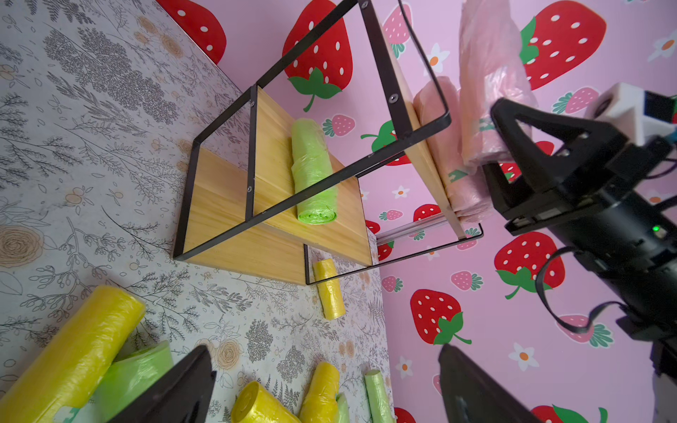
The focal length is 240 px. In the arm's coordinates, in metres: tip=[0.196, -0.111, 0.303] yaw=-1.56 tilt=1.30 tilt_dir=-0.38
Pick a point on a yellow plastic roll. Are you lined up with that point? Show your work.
Yellow plastic roll: at (60, 381)
Where the gripper would land, going straight down: (103, 383)
Offset right in the picture: about -0.033 m
Offset up in the picture: about 0.000 m
Picture right, in the arm's axes = (cos(yaw), sin(yaw)) = (cos(-1.56), sin(-1.56)) = (0.011, -1.000)
Picture up, in the arm's axes = (-sin(yaw), cos(yaw)) = (1.000, 0.011)
Move = offset right * picture right + offset up * picture up = -0.033 * (0.011, -1.000) + 0.000 * (1.000, 0.011) = (0.000, 0.033) m
New position = tip + move = (0.196, -0.111) + (0.000, 0.033) = (0.196, -0.078) m
Distance to move = sqrt(0.000^2 + 0.033^2) = 0.033 m
Lined up (within 0.02 m)? 0.033 >= 0.02, so no
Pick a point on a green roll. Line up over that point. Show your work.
Green roll: at (311, 168)
Where the gripper would land, going straight down: (103, 383)
Offset right in the picture: about 0.070 m
Offset up in the picture: about 0.217 m
Picture right, in the arm's axes = (cos(yaw), sin(yaw)) = (cos(-1.56), sin(-1.56)) = (0.011, -1.000)
Picture up, in the arm's axes = (-sin(yaw), cos(yaw)) = (1.000, 0.011)
Move = offset right * picture right + offset up * picture up = 0.070 * (0.011, -1.000) + 0.217 * (1.000, 0.011) = (0.218, -0.068) m
New position = tip + move = (0.196, -0.111) + (0.218, -0.068) = (0.414, -0.179) m
Distance to move = sqrt(0.218^2 + (-0.068)^2) = 0.228 m
Lined up already (within 0.02 m)? 0.228 >= 0.02, so no
